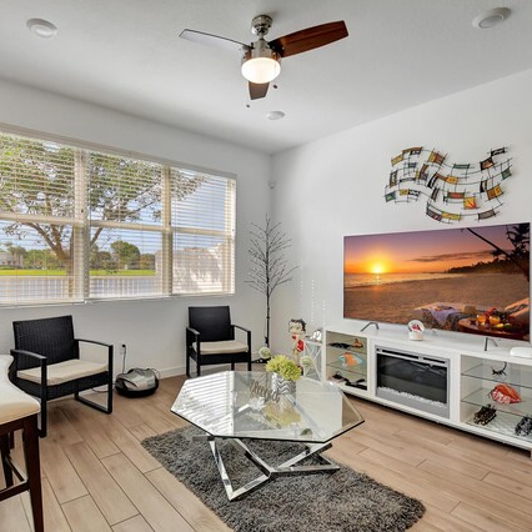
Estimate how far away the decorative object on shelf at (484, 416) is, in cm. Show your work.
Opposite edges: (473, 414), (496, 414)
Actual size ≈ 17.1 cm
Apparent size = 496 - 473 = 23 px
Focal length ≈ 370 px
Distance from the camera = focal length * actual size / apparent size = 370 * 17.1 / 23 = 275.1 cm
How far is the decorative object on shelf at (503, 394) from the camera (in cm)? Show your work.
Opposite edges: (488, 393), (520, 395)
Actual size ≈ 23.1 cm
Apparent size = sqrt((520 - 488)^2 + (395 - 393)^2) = 32 px
Distance from the camera = focal length * actual size / apparent size = 370 * 23.1 / 32 = 267.1 cm
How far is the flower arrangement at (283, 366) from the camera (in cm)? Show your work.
Opposite edges: (268, 360), (301, 375)
Actual size ≈ 22.2 cm
Apparent size = sqrt((301 - 268)^2 + (375 - 360)^2) = 36 px
Distance from the camera = focal length * actual size / apparent size = 370 * 22.2 / 36 = 228.2 cm
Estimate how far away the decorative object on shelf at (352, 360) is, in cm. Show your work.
Opposite edges: (338, 359), (363, 359)
Actual size ≈ 23.4 cm
Apparent size = 363 - 338 = 25 px
Distance from the camera = focal length * actual size / apparent size = 370 * 23.4 / 25 = 346.3 cm
